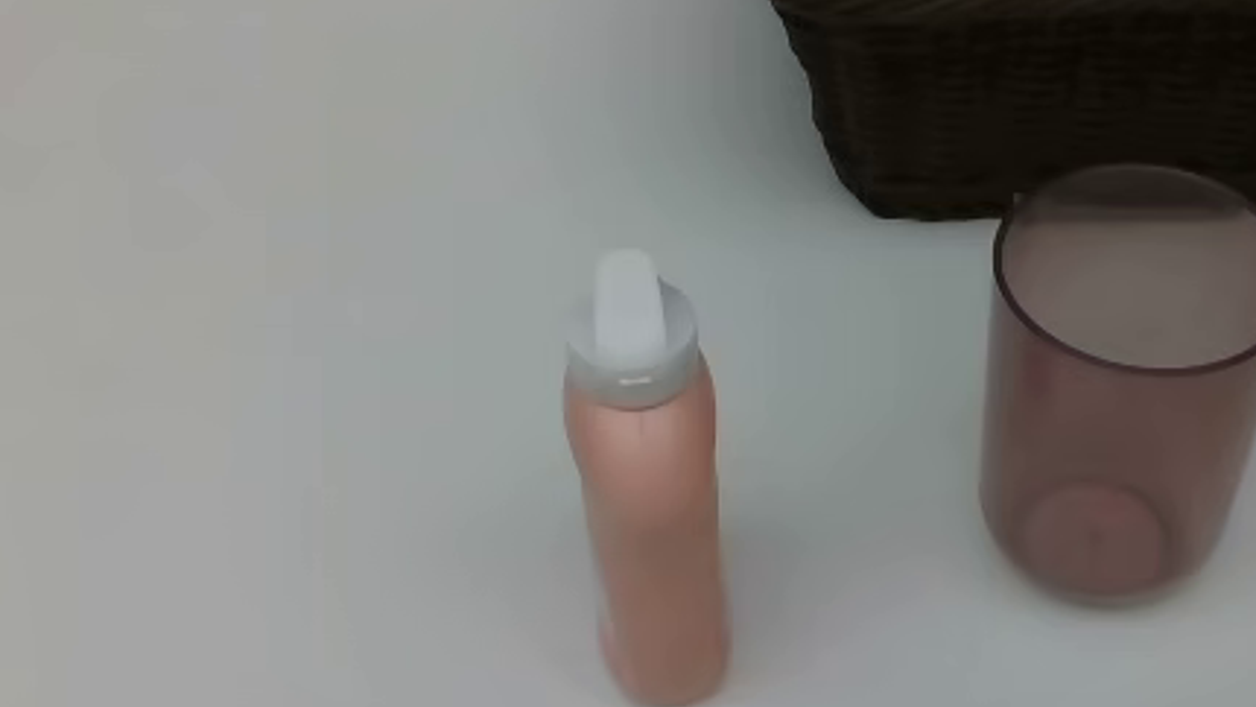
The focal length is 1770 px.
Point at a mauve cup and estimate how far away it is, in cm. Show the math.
Location: (1149, 287)
Edges: (1130, 598), (1153, 169)
Apparent size = sqrt((1153 - 1130)^2 + (598 - 169)^2) = 430 px
Physical size: about 10.7 cm
Distance = focal length * physical size / apparent size = 1770 * 10.7 / 430 = 44.0 cm
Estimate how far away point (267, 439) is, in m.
0.498
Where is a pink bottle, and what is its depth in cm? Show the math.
Location: (641, 398)
Edges: (582, 483), (713, 475)
Apparent size = sqrt((713 - 582)^2 + (483 - 475)^2) = 131 px
Physical size: about 2.9 cm
Distance = focal length * physical size / apparent size = 1770 * 2.9 / 131 = 39.2 cm
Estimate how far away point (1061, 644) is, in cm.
45.3
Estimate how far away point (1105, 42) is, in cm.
48.5
